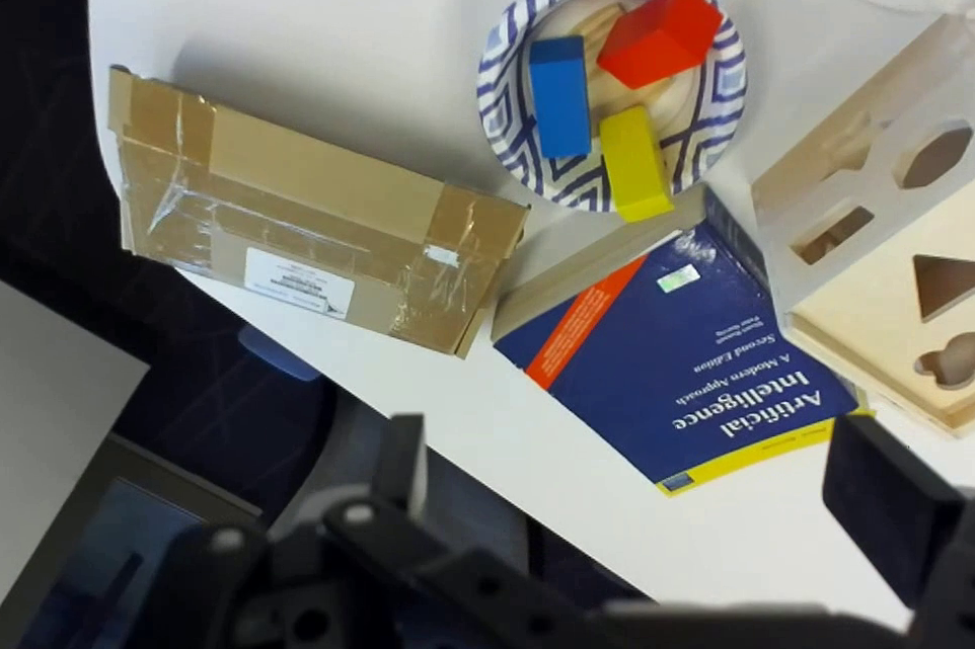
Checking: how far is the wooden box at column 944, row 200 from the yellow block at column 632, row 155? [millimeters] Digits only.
161
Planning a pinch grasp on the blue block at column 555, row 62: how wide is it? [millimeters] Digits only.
29
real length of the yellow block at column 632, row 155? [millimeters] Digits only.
64
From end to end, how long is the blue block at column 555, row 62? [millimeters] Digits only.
64
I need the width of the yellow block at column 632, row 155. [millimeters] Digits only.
32
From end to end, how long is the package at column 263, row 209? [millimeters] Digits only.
249
